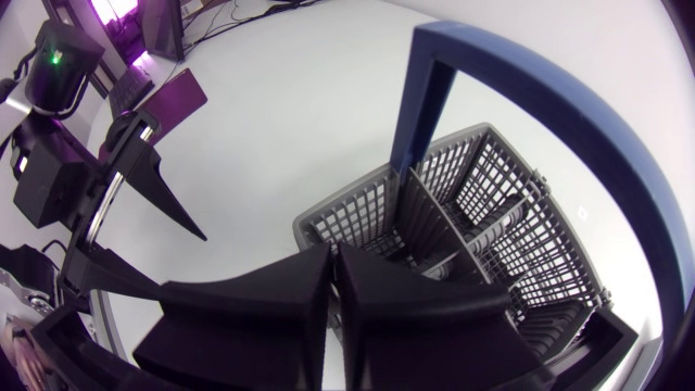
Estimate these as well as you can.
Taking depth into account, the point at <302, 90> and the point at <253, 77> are 13 cm apart.
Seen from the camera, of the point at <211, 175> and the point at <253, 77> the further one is the point at <253, 77>.
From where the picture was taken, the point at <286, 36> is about 50 cm away.
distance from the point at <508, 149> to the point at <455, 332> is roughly 15 cm
